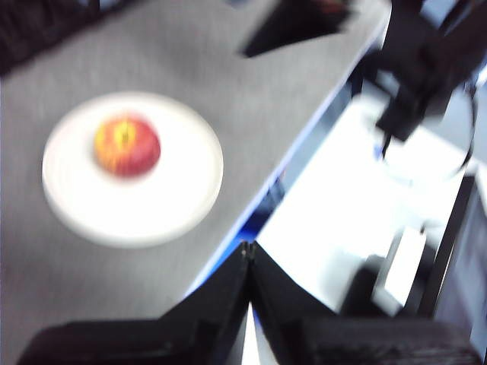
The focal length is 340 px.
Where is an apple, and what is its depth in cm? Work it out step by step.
Pixel: (127, 146)
Edge pixels: (97, 160), (154, 131)
Size in the image = sqrt((154 - 97)**2 + (160 - 131)**2) = 64 px
Physical size ~ 7.5 cm
Depth = focal length * physical size / size in the image = 340 * 7.5 / 64 = 39.8 cm
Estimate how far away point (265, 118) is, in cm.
52.3
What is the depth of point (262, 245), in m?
0.420
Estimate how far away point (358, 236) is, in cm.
46.4
